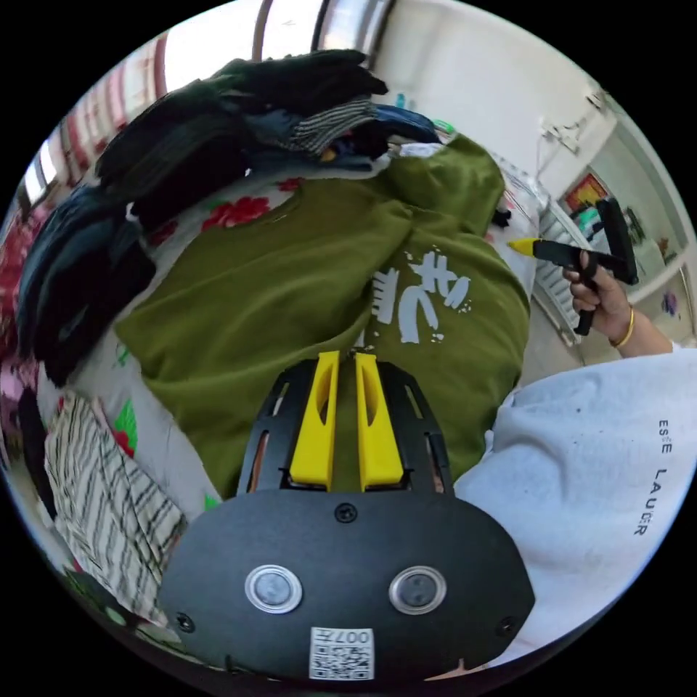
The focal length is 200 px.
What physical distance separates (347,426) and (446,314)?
0.692 ft

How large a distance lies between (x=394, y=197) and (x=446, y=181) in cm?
16.6

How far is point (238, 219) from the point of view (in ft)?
1.056

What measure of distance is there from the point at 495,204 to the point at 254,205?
1.972ft

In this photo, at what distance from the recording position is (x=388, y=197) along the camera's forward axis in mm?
350

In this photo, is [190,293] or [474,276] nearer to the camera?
[190,293]

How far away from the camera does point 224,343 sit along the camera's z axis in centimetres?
22.1

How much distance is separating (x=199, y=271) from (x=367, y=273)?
269mm

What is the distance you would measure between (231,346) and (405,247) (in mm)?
293

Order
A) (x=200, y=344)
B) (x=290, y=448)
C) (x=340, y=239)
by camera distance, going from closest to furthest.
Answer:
(x=290, y=448), (x=200, y=344), (x=340, y=239)

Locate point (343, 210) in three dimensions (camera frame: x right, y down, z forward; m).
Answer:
(-0.013, -0.253, 0.311)

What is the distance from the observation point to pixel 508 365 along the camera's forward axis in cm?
26.1

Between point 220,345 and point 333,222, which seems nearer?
point 220,345

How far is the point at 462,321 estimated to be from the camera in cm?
28.1

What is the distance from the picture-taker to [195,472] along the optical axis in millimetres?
186

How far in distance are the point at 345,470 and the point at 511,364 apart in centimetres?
28.7

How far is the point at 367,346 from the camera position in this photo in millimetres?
250

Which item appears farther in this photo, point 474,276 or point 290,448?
point 474,276

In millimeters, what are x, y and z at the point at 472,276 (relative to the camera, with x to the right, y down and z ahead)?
(214, -136, 306)

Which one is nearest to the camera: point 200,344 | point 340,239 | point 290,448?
point 290,448

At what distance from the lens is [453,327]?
27.7 centimetres

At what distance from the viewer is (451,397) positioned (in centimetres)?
24.5

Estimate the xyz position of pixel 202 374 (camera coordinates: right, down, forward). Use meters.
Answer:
(-0.176, 0.024, 0.206)
